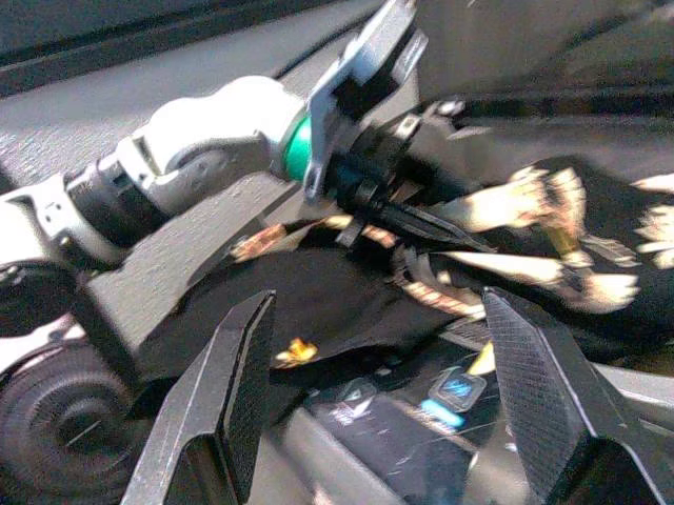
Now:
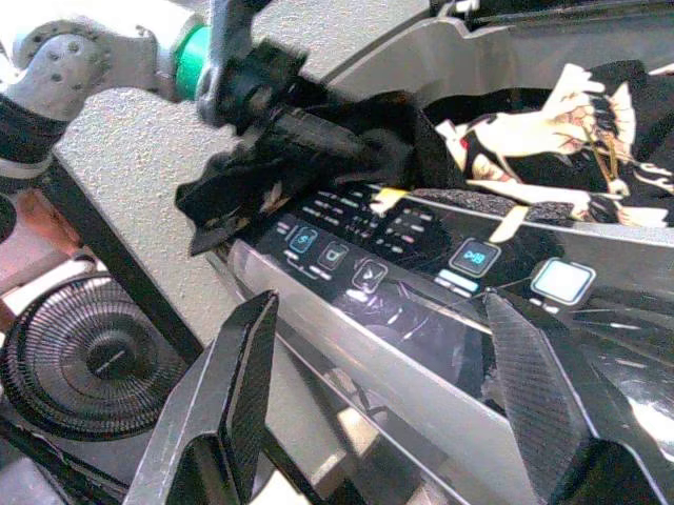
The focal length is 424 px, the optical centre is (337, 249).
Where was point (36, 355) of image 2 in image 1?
[3, 427]
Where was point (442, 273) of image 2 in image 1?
[427, 403]
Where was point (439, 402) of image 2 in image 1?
out of view
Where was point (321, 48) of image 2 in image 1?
hidden
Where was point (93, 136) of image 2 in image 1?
hidden
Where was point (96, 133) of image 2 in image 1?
hidden
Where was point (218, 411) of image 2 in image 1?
on the gripper
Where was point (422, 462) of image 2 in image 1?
out of view
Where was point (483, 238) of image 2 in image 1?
[466, 369]
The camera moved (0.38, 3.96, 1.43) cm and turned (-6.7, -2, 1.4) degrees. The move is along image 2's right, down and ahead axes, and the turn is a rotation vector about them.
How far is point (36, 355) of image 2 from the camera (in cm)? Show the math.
In image 1: (3, 427)
Lens distortion: small
Corrected for the turn = (3, 427) rotated by (6.7, 2, -1.4) degrees = (43, 375)
Parallax in y = 375 - 355 = 20 px
Pixels from centre = 375 - 249 = 126 px
Depth = (focal length * move down - pixels from centre * move ahead) / parallax = (424 * 3.96 - 126 * 1.43) / 20 = (1679.04 - 180.18) / 20 = 1498.86 / 20 = 74.9 cm
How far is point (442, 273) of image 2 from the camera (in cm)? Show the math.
In image 1: (427, 403)
Lens distortion: small
Corrected for the turn = (427, 403) rotated by (6.7, 2, -1.4) degrees = (442, 348)
Parallax in y = 348 - 273 = 75 px
Pixels from centre = 348 - 249 = 99 px
Depth = (focal length * move down - pixels from centre * move ahead) / parallax = (424 * 3.96 - 99 * 1.43) / 75 = (1679.04 - 141.57) / 75 = 1537.47 / 75 = 20.5 cm
